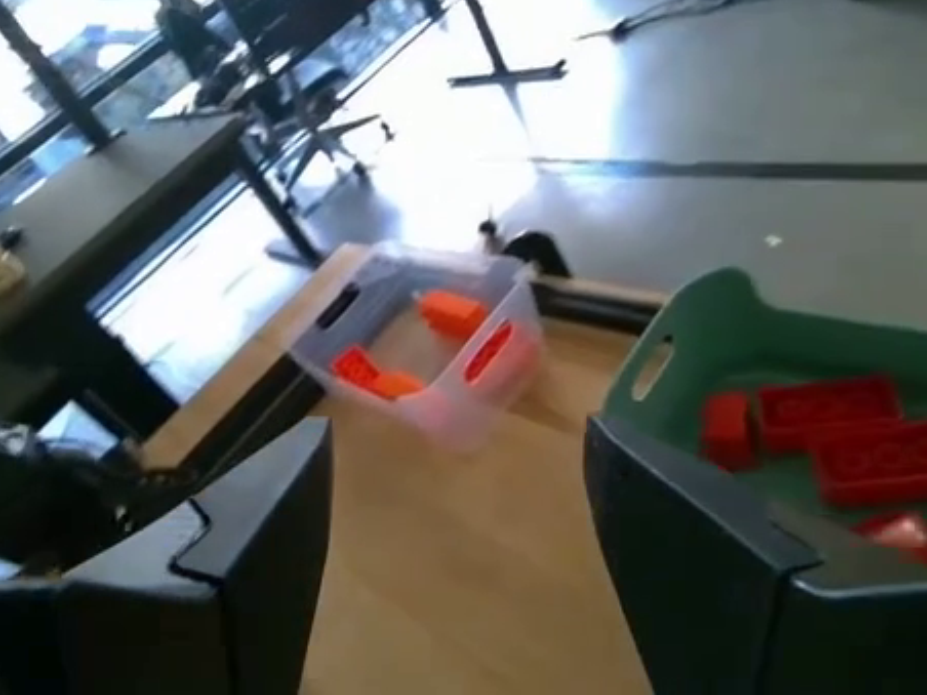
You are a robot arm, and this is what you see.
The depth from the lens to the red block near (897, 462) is 12.8 inches.
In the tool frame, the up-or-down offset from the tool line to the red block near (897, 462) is 4.8 inches down.
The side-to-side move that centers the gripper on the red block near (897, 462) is 9.2 inches to the right.
